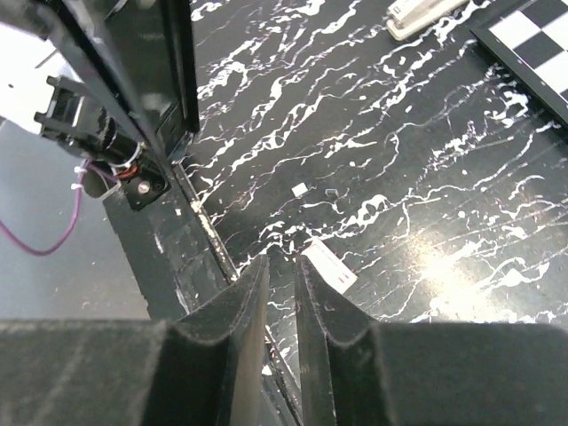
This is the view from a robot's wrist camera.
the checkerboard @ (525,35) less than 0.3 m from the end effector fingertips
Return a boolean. False
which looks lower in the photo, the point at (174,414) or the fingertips The point at (174,414)
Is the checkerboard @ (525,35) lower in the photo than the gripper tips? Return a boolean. False
